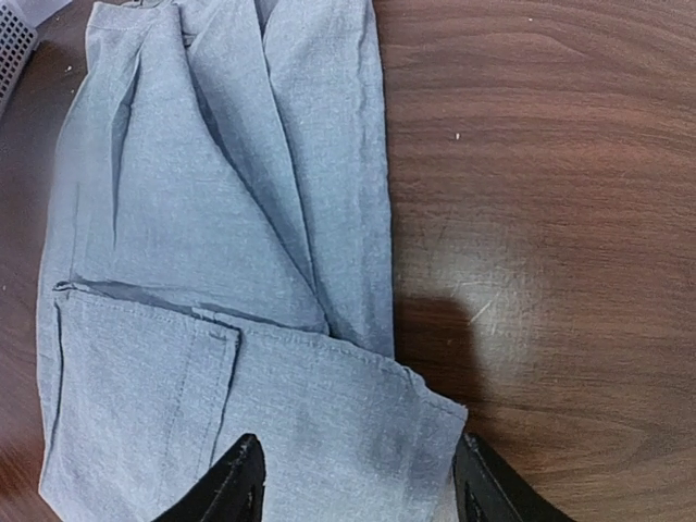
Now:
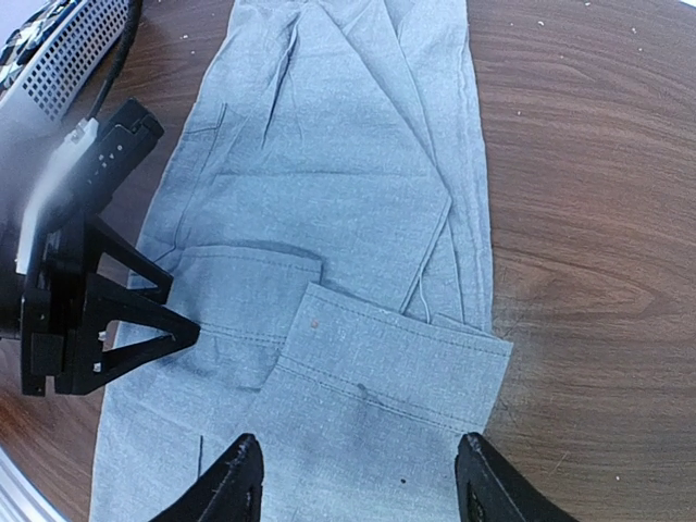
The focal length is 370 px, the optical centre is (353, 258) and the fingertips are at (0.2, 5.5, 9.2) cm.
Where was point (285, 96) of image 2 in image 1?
[126, 169]
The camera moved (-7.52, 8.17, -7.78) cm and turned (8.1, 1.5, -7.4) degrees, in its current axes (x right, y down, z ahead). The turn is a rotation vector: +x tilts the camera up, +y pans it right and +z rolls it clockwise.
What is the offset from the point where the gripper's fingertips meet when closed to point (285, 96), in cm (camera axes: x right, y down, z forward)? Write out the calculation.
Match in image 1: (126, 169)
Lens distortion: too large to triangulate
Estimated depth ≈ 25.8 cm
Right of the camera ≈ -5.1 cm
Down from the camera ≈ -12.3 cm
From the fingertips = (right, down, depth) − fingertips = (-5.1, -12.3, 25.8) − (0.2, 5.5, 9.2) = (-5.3, -17.8, 16.6) cm
Would closing now pinch that exact spot? no
